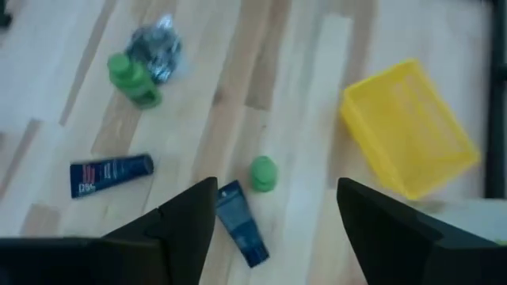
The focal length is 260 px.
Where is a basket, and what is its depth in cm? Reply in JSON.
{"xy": [417, 147], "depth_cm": 36.6}
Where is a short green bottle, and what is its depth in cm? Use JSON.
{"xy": [129, 75], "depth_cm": 26.9}
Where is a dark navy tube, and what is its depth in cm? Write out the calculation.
Position in the image: (233, 210)
Edges: (223, 187), (255, 264)
Size in the image = √((255 - 223)² + (264 - 187)²) = 83 px
Actual size ≈ 10.0 cm
Depth = focal length · actual size / size in the image = 260 · 10.0 / 83 = 31.3 cm
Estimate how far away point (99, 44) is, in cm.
36.5
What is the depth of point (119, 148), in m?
0.34
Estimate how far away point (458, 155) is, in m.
0.33
